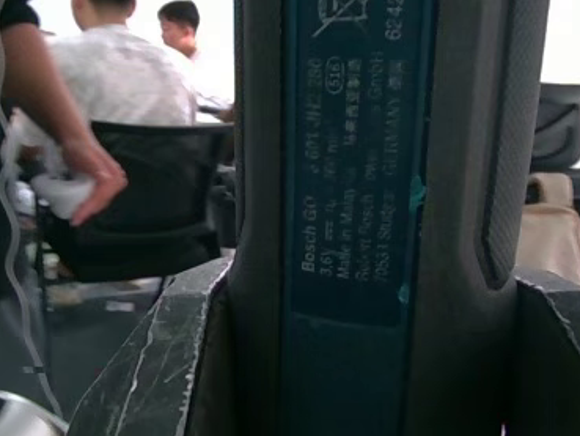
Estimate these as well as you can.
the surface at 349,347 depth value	0.071 metres
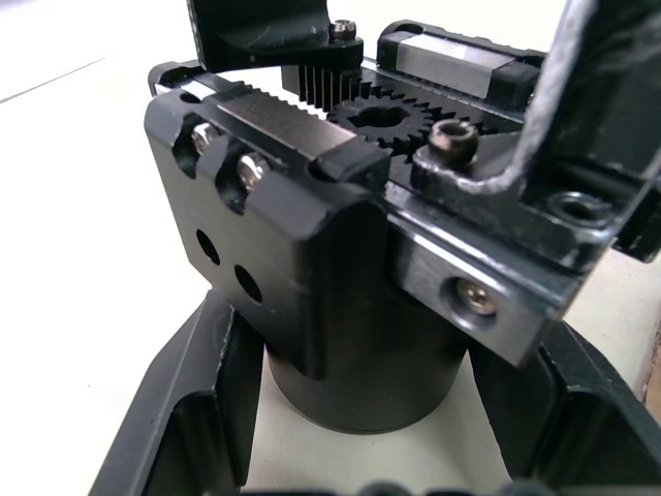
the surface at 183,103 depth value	0.061 metres
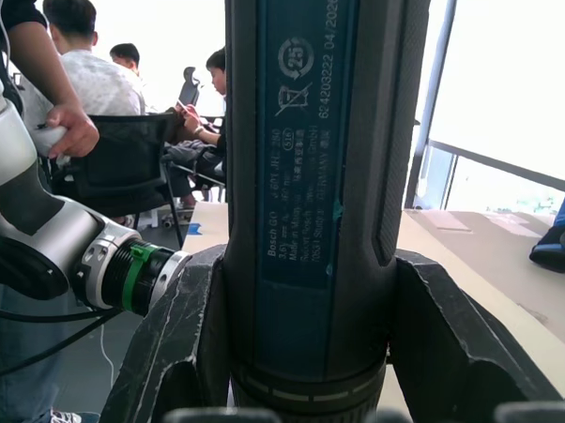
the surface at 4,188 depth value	0.234 metres
